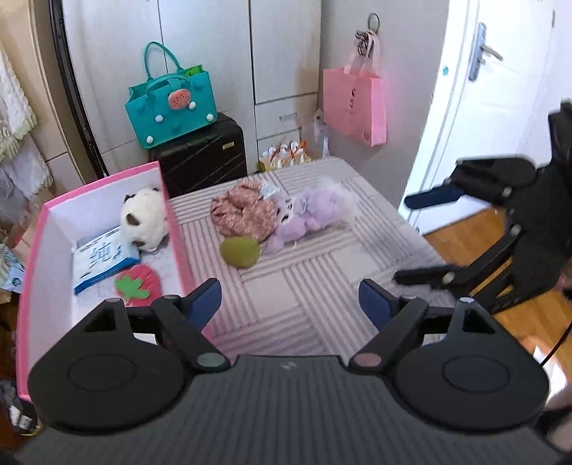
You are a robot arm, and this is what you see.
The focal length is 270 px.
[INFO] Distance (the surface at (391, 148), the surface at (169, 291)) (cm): 88.6
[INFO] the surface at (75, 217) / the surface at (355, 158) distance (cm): 107.9
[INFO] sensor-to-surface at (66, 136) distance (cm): 81.5
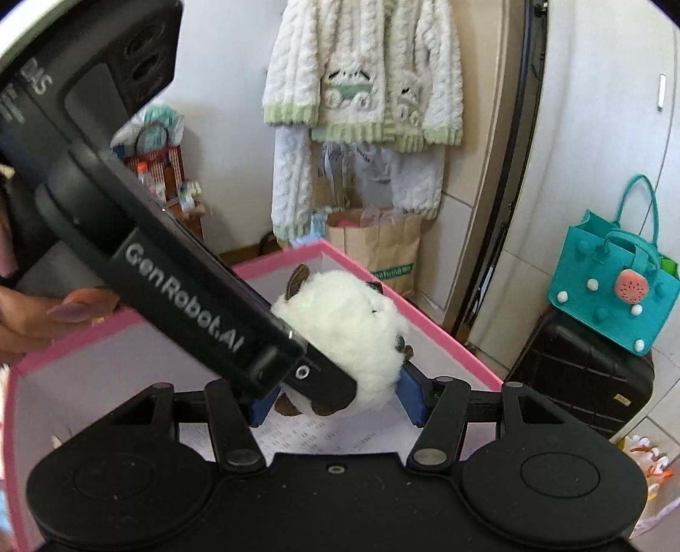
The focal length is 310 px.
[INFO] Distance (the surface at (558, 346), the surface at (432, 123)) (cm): 66.7
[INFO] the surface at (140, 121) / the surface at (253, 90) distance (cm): 49.1
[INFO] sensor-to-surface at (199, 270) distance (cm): 6.7
